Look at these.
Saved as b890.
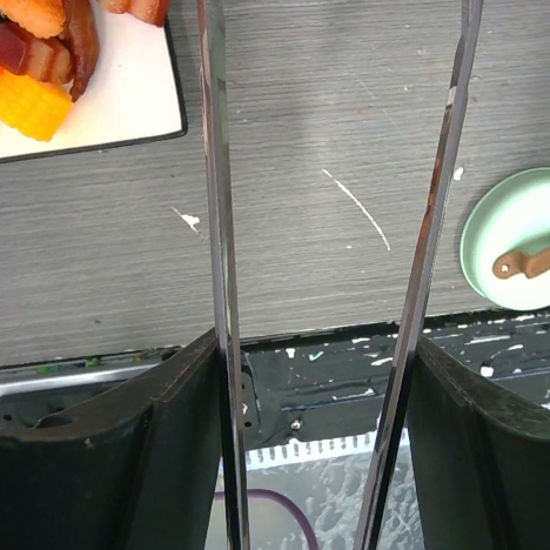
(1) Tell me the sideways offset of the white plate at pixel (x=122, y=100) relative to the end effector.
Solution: left by 4.4 inches
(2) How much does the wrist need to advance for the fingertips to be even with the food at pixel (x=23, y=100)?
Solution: 5.4 inches
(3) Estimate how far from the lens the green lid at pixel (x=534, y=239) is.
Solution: 13.0 inches
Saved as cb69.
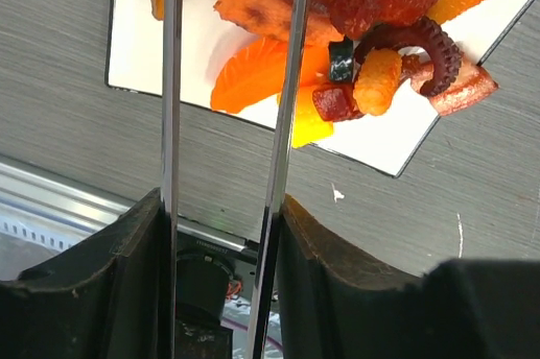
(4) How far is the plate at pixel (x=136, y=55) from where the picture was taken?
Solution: 10.2 inches
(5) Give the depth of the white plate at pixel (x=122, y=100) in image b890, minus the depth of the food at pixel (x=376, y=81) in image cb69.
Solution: 2.4 inches
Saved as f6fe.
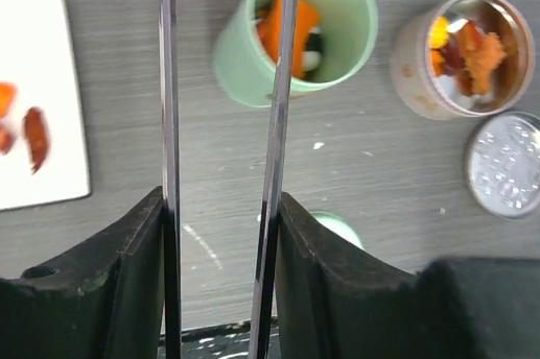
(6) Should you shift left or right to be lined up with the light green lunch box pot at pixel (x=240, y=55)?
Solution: right
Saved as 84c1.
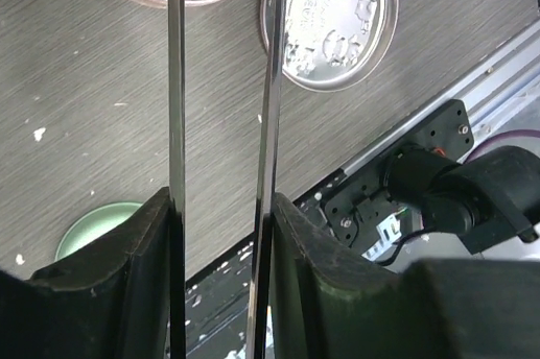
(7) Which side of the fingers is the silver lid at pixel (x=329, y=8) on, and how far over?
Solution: right by 3.7 inches
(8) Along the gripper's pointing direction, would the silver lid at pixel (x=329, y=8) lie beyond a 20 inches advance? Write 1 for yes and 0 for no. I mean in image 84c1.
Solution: 0
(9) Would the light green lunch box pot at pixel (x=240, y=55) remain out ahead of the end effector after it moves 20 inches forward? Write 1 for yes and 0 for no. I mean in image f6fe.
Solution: 0
